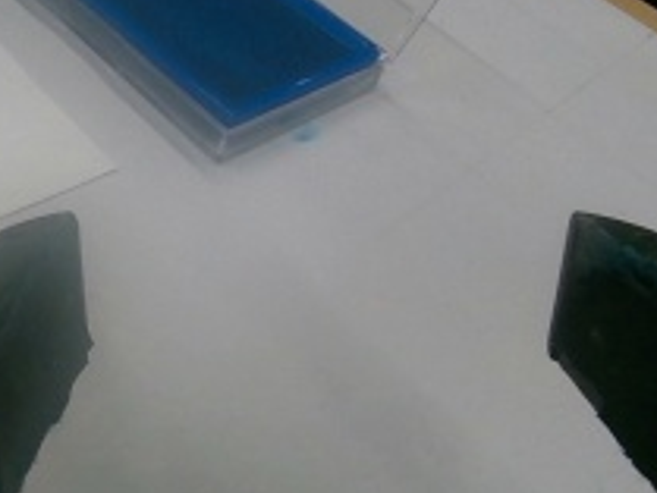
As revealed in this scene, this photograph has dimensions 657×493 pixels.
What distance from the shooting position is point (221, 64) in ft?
0.737

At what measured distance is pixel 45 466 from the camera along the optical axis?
0.138 metres

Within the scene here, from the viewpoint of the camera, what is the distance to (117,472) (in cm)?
14.3

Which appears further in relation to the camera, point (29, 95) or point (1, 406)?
point (29, 95)

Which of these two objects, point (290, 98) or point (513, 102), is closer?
point (290, 98)

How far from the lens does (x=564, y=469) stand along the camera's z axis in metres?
0.185

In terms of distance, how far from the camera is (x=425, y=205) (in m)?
0.236

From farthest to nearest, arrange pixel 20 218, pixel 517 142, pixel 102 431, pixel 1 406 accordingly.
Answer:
pixel 517 142
pixel 20 218
pixel 102 431
pixel 1 406

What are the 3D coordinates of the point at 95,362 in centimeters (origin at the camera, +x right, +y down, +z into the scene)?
(-5.5, 2.7, 15.7)

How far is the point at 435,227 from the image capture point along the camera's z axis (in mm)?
230

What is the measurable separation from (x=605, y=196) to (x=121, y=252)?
0.191 metres

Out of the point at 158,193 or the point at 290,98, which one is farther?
the point at 290,98

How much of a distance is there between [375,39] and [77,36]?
115 millimetres

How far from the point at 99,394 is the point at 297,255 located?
7.2 cm

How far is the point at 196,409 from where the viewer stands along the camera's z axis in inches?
6.23

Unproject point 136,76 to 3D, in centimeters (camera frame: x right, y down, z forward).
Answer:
(-6.4, -5.6, 22.1)

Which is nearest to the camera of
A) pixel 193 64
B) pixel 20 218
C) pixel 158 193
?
pixel 20 218

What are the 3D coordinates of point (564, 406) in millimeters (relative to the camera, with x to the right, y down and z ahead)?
(65, 45, 198)

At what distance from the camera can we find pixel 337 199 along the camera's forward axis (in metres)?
0.223

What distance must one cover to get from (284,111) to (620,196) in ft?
0.468

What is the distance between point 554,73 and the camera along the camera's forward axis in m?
0.332

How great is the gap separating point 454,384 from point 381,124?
4.29 inches

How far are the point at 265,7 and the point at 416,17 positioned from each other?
5.7 cm
